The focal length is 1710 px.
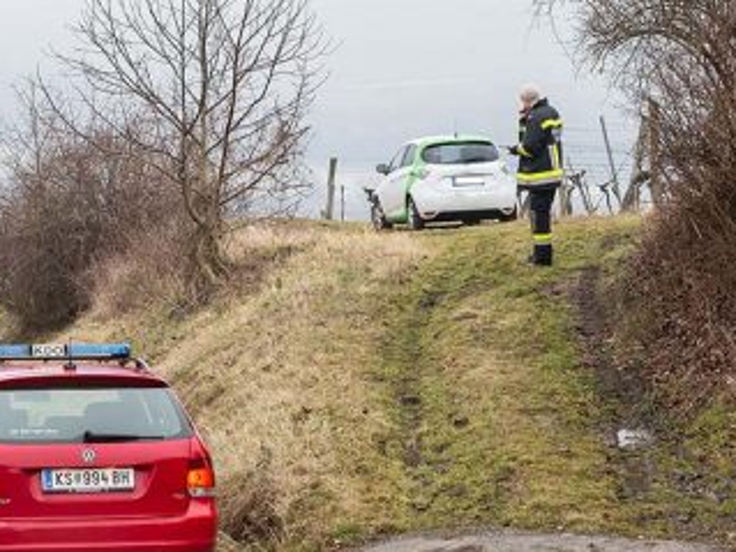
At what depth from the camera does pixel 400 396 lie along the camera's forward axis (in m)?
18.6

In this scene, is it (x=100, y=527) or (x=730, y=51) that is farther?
(x=730, y=51)

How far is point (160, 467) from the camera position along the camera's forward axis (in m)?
11.6

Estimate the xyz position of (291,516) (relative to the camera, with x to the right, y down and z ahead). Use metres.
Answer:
(-0.65, 2.06, 14.62)

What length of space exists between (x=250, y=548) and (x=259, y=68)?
1579 centimetres

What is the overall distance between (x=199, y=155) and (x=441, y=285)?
6.96 meters

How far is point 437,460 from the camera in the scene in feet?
52.6

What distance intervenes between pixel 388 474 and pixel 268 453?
4.53 ft

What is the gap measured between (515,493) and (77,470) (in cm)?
449

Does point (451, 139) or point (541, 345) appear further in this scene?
point (451, 139)

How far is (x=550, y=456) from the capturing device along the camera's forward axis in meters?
15.5

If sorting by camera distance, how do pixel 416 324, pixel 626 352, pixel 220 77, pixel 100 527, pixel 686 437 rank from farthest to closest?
pixel 220 77 → pixel 416 324 → pixel 626 352 → pixel 686 437 → pixel 100 527

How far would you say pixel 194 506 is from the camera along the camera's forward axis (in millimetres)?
11637

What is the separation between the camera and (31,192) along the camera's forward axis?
43.5m

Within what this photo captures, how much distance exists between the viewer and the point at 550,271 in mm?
22522

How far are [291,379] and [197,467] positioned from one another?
318 inches

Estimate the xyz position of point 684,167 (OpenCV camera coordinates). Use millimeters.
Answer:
(3259, -1117, 17715)

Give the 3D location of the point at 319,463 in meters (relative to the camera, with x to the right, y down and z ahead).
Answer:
(-0.45, 1.74, 15.83)

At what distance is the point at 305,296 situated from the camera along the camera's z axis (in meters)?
24.2

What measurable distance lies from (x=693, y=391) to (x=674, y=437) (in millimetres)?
927

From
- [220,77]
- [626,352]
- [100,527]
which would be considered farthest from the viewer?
[220,77]

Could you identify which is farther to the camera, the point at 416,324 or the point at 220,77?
the point at 220,77

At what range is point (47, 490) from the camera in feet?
37.1
